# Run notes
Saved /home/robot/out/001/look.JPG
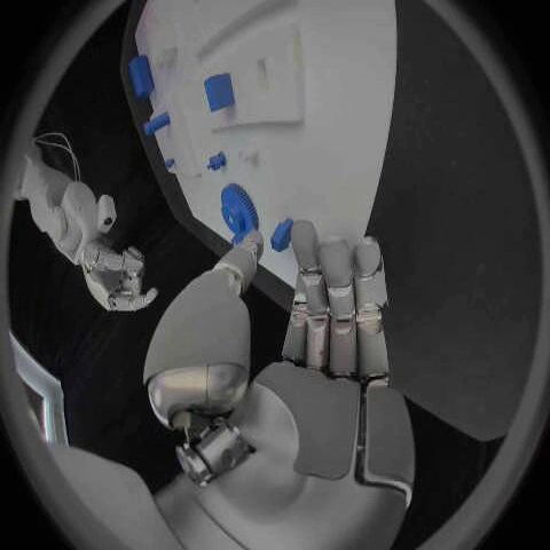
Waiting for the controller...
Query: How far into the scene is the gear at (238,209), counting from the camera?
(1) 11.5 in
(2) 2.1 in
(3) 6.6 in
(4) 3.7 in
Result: (3)
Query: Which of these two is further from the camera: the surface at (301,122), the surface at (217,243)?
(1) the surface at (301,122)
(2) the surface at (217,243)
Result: (2)
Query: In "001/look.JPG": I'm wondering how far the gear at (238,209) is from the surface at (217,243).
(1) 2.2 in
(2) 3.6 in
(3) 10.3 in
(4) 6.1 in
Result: (3)
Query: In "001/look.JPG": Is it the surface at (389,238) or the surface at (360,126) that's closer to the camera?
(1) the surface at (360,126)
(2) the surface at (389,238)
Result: (1)
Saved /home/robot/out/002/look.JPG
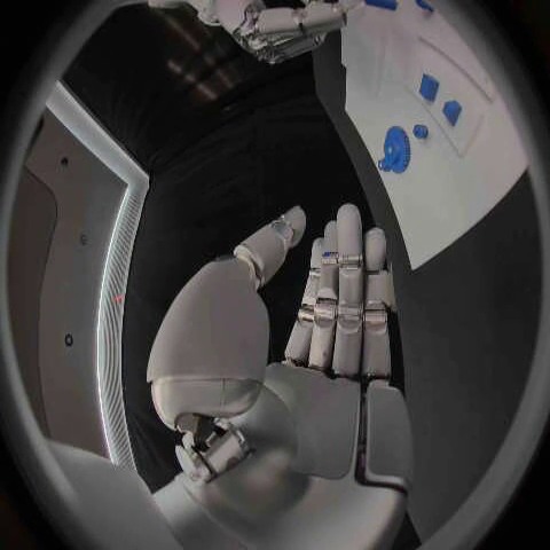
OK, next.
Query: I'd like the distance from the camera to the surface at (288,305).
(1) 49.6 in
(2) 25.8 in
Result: (2)
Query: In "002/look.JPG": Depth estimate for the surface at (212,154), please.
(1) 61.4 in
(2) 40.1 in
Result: (2)
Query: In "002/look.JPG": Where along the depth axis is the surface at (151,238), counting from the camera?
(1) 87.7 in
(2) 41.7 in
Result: (2)
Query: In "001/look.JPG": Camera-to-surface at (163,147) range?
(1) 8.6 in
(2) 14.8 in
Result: (1)
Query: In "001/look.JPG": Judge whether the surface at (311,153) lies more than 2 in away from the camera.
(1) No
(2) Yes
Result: (2)
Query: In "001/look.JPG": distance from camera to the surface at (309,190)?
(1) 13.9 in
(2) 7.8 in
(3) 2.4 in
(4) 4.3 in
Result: (4)
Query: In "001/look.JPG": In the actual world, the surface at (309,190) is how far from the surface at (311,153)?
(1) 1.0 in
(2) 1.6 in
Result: (1)
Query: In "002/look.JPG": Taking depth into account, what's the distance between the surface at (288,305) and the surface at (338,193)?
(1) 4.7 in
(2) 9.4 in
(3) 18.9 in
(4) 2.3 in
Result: (3)
